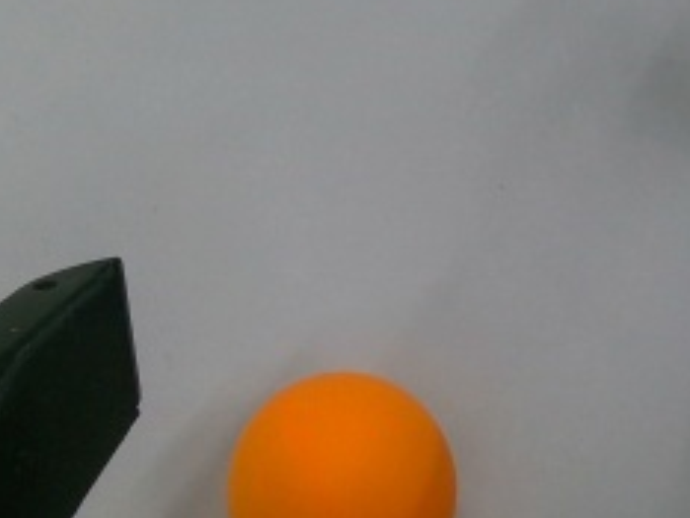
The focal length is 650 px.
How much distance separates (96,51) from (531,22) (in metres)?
0.151

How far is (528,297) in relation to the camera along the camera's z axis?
166 mm

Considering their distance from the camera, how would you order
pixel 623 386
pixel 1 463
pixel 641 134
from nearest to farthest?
pixel 1 463, pixel 623 386, pixel 641 134

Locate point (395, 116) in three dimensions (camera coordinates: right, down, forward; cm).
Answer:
(1.6, -4.4, 20.0)

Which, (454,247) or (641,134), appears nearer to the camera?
(454,247)

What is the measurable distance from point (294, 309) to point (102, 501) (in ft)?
0.191

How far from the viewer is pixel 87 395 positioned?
83 mm

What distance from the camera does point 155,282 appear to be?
157mm

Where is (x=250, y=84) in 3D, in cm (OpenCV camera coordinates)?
(-2.9, -5.3, 20.0)

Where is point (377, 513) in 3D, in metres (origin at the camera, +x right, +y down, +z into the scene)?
(0.005, 0.039, 0.098)

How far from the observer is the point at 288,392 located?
11.2 cm

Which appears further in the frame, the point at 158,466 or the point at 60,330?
the point at 158,466

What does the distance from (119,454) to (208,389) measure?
22mm

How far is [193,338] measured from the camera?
0.150 m

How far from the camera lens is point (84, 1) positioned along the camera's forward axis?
0.701 feet

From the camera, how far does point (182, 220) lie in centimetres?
16.9

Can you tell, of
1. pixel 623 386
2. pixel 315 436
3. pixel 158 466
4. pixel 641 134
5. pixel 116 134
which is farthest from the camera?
pixel 641 134

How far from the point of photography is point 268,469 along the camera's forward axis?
0.335ft

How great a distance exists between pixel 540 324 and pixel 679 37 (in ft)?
0.500

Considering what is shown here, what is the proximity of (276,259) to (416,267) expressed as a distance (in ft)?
0.118

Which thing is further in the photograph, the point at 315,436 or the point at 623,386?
the point at 623,386

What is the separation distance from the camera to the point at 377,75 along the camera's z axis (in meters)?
0.209

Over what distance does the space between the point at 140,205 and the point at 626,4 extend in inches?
7.97
